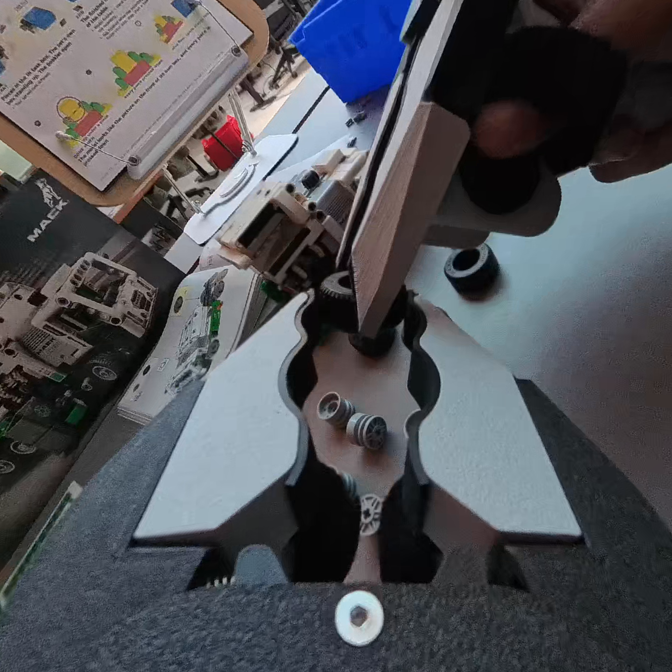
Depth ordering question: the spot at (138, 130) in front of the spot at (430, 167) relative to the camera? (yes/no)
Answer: No
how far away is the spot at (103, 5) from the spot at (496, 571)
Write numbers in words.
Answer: Seventy centimetres
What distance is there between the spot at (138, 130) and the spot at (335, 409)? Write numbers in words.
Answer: Forty-seven centimetres
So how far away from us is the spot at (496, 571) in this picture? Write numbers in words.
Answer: Six centimetres
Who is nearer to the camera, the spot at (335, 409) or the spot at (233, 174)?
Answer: The spot at (335, 409)
